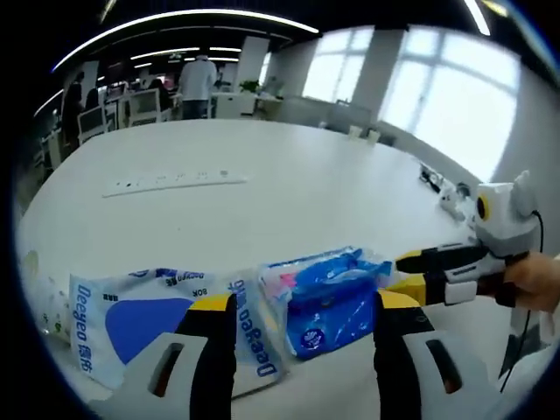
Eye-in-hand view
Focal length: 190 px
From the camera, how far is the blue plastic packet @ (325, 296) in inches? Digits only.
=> 6.0
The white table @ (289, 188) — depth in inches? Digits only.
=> 13.4
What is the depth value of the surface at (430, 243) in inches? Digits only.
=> 12.3
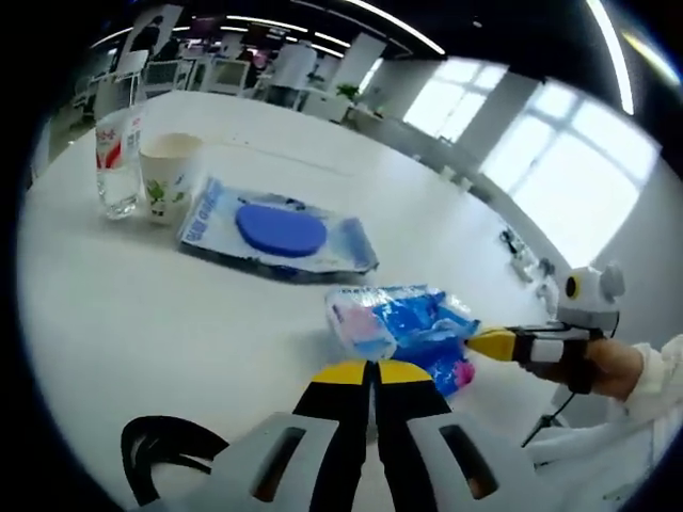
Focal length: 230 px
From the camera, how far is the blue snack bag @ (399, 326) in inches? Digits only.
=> 6.5
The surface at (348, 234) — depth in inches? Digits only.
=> 11.3
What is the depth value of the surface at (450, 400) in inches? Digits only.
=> 7.6
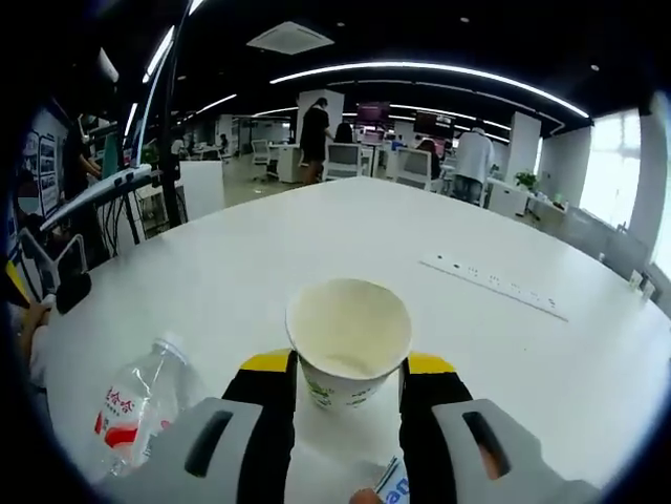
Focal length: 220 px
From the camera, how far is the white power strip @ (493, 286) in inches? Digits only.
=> 11.2
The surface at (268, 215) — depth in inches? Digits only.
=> 17.9
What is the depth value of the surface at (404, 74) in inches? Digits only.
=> 143.0
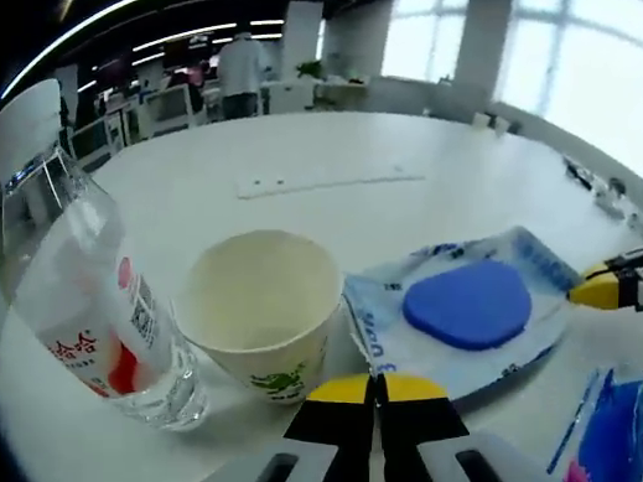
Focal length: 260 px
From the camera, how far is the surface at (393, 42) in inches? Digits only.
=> 129.9
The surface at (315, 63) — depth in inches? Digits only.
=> 115.1
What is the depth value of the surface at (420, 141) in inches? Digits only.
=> 23.5
